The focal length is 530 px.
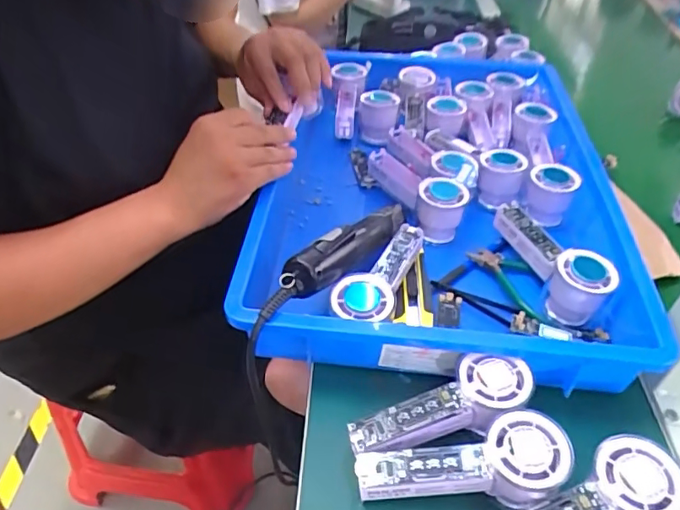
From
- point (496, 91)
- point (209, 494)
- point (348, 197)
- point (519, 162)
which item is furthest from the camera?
point (209, 494)

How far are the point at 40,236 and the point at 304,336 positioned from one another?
0.254 meters

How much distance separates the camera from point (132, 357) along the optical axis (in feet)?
2.201

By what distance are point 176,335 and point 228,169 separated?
25.6 centimetres

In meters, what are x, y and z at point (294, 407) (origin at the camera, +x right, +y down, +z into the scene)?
(-0.055, 0.182, 0.630)

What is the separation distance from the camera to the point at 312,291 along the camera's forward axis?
0.451m

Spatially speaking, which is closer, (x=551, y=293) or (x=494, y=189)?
(x=551, y=293)

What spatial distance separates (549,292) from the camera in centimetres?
52.6

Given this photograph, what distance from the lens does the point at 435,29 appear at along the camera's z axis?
101.3 centimetres

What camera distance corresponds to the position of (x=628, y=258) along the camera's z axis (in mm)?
495

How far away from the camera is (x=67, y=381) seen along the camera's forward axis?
685mm

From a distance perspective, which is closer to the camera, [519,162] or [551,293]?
[551,293]

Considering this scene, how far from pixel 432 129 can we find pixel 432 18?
36.1 cm

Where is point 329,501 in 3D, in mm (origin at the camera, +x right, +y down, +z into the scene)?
(-8, 190, 405)

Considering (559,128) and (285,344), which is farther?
(559,128)

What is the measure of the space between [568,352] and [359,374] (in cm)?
17.7

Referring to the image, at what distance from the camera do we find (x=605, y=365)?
0.424 m

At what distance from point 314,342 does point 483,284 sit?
8.89 inches

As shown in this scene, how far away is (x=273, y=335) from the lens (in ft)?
1.448

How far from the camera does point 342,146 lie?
30.11 inches

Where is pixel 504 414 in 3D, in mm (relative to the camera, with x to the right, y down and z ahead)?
(122, 117, 388)

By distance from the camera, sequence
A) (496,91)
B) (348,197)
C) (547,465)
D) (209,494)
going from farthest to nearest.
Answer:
1. (209,494)
2. (496,91)
3. (348,197)
4. (547,465)

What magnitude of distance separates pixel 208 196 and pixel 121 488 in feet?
2.680
